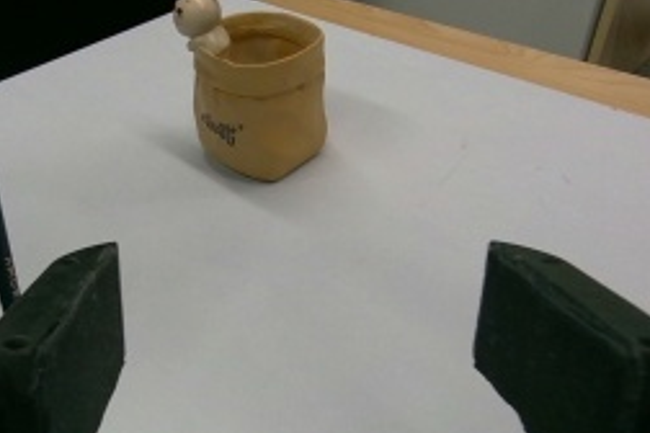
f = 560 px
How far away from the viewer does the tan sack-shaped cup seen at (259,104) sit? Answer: 30.4cm
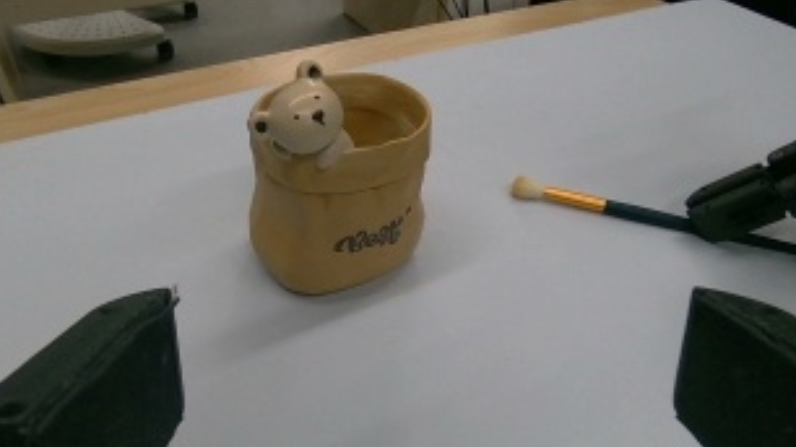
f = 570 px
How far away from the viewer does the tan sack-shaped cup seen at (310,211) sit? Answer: 23.3cm
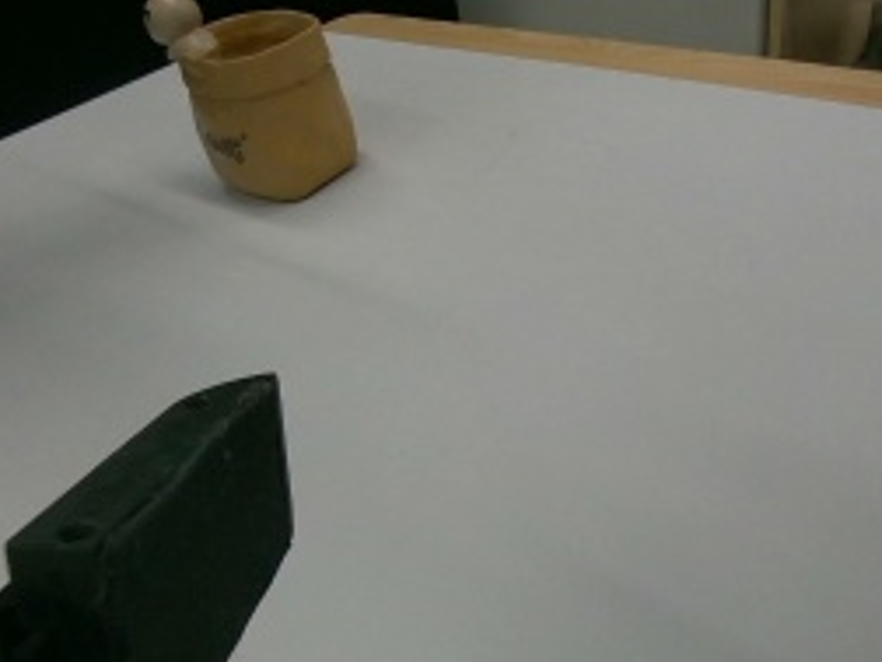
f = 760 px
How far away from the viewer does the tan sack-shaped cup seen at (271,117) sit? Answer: 37.0cm
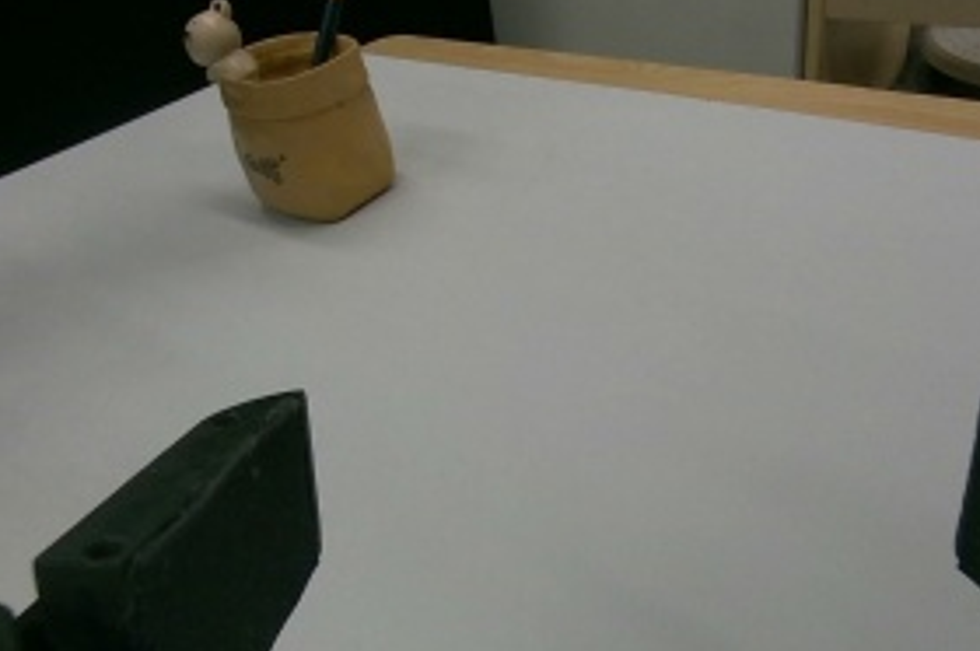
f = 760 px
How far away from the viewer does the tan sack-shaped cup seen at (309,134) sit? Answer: 37.0cm
